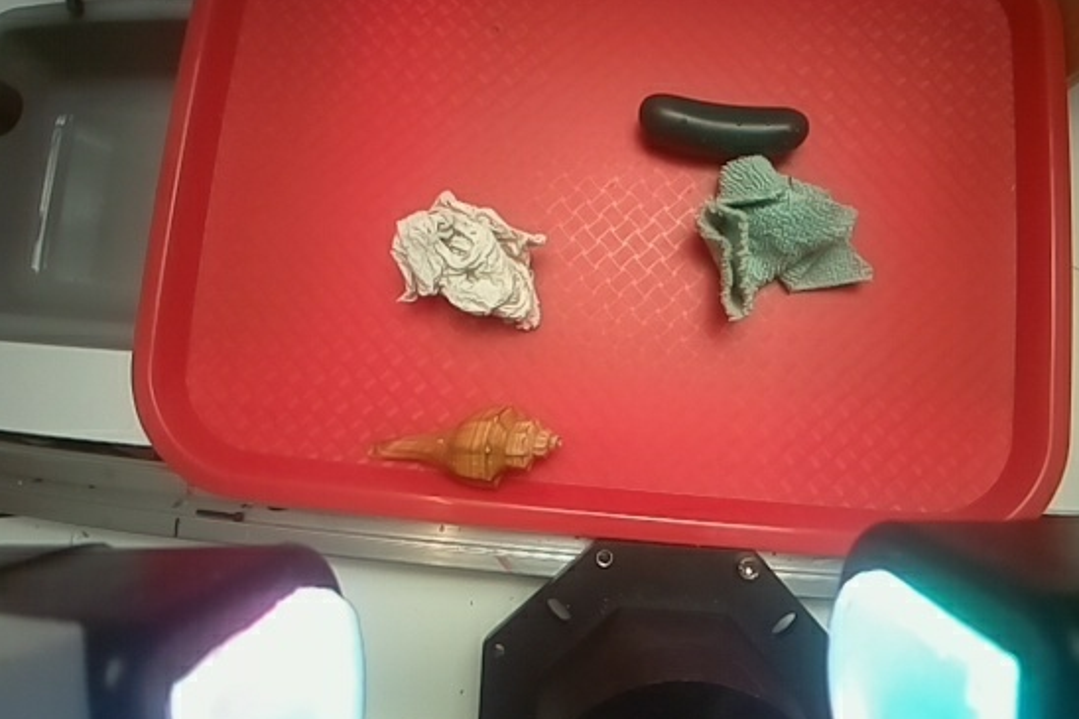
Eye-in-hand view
<question>Which side edge, right or left, could the light blue wrinkly cloth at (774, 239) reach only after the longer sideways trip?</question>
<answer>left</answer>
<question>Which side edge, right or left, could the red tray at (922, 396) reach with the shorter sideways trip?</question>
<answer>right</answer>
<question>Which direction, left or right, is a sideways-moving arm going if it passes over the plastic pickle at (723, 125) before the tan seashell at (479, 446)?</question>
<answer>left</answer>
